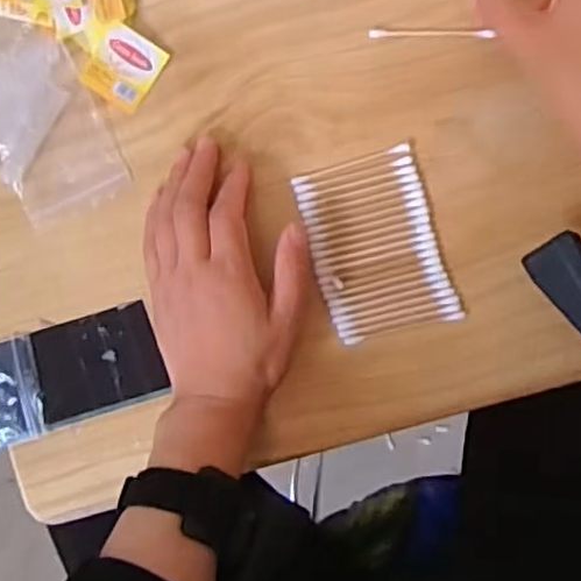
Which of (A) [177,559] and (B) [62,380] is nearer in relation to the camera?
(A) [177,559]

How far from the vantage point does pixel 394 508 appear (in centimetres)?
53.0

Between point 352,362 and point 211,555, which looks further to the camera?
point 352,362

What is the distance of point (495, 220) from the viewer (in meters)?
0.423

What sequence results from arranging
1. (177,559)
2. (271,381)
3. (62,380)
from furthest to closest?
(62,380)
(271,381)
(177,559)

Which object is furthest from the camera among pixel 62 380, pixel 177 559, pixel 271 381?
pixel 62 380

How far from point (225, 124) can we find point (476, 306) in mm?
182

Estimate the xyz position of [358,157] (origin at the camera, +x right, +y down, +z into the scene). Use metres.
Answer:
(0.039, -0.077, 0.424)

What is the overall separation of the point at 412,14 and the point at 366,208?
115 millimetres

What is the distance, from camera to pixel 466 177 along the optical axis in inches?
16.69

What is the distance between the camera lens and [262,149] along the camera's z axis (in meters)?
0.431

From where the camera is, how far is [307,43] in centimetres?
42.8

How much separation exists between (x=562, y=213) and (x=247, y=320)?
0.607 feet

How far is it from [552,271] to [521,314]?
0.176 ft

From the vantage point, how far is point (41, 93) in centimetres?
43.4

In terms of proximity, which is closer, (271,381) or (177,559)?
(177,559)

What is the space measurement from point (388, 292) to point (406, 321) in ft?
0.067

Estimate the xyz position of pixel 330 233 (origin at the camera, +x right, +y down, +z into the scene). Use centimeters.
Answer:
(2.3, -3.3, 42.9)

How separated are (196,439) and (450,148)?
21.7cm

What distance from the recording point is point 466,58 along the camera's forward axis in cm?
41.8

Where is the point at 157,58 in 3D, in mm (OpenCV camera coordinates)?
(-80, -140, 433)

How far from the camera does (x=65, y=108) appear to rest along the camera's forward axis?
0.436 meters

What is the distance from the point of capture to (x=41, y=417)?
1.489 feet
